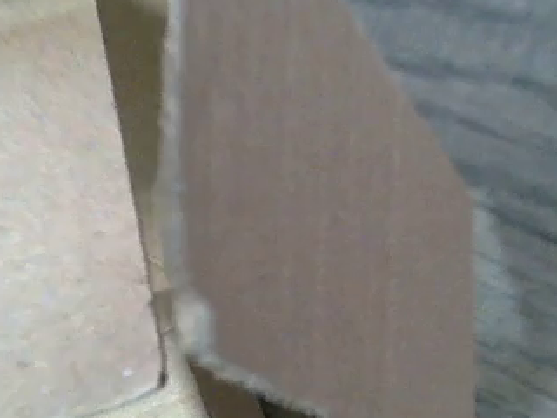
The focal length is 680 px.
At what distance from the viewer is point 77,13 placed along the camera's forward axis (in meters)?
0.071

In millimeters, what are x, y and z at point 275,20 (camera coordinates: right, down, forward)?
(0, -17, 63)

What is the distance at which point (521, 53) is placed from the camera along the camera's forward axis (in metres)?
0.133

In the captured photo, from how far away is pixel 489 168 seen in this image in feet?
0.428

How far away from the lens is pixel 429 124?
0.138 metres

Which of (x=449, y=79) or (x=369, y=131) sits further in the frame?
(x=449, y=79)

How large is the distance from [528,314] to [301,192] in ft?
0.240

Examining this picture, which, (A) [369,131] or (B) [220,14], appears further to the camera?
(A) [369,131]

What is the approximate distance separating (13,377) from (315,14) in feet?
0.148

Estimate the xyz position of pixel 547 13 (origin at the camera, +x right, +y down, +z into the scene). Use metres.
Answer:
(0.049, -0.035, 0.132)

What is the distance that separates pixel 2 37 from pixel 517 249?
3.67 inches

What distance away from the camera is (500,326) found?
0.123m

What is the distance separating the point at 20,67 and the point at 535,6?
10.1 cm

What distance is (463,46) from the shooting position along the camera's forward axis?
0.453 ft

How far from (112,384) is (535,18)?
4.39 inches

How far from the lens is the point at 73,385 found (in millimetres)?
54

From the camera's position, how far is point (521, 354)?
0.395 ft

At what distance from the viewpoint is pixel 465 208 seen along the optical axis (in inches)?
4.83

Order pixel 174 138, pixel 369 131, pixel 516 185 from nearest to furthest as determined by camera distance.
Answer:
1. pixel 174 138
2. pixel 369 131
3. pixel 516 185

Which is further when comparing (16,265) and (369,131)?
(369,131)

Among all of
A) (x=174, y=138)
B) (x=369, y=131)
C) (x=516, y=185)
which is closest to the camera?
(x=174, y=138)

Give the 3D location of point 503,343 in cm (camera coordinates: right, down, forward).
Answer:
(4.0, 2.4, 12.2)
